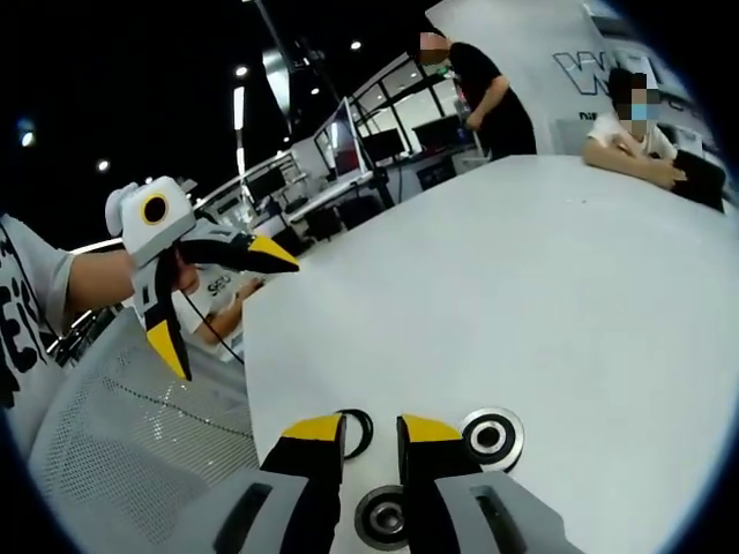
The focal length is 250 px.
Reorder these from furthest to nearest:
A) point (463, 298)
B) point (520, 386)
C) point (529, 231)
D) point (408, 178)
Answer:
point (408, 178) > point (529, 231) > point (463, 298) > point (520, 386)

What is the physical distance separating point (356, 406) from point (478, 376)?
0.322ft

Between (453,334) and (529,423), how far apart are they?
0.105 m

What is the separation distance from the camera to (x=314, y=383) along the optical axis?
220 mm

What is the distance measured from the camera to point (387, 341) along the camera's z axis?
232 millimetres

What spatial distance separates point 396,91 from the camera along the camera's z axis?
9.001 ft

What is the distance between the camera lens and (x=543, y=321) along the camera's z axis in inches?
6.71

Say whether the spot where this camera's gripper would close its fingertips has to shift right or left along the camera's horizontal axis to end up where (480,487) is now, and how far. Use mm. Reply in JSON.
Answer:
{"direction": "right", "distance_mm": 27}

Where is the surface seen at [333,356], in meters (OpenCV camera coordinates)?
(-0.040, 0.064, 0.243)

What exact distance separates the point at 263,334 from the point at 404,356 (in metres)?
0.233

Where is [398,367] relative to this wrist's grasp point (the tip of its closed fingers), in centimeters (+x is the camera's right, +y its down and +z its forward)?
(1.9, 0.1, 7.4)

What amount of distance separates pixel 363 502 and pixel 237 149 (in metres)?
4.366

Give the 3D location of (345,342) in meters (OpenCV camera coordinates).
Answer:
(-0.028, 0.051, 0.253)

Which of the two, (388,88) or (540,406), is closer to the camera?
(540,406)

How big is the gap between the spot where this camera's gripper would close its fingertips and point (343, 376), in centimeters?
9.5

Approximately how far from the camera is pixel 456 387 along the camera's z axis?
163 mm

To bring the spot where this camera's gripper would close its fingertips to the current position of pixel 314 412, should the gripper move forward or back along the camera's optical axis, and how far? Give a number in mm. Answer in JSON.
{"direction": "forward", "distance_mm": 65}

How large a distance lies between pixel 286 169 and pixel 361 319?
4333mm

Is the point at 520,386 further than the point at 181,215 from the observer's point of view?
No

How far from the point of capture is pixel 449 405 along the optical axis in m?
0.153

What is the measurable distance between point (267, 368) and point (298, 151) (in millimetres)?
4477

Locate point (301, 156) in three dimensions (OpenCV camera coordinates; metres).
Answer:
(-1.250, -2.452, 3.728)

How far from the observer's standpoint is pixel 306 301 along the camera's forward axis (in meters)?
0.369

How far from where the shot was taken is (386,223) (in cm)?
54.2

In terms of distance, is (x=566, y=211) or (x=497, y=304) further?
(x=566, y=211)

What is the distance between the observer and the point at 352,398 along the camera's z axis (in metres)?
0.190

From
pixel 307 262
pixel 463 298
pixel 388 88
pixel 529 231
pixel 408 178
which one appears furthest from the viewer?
pixel 388 88
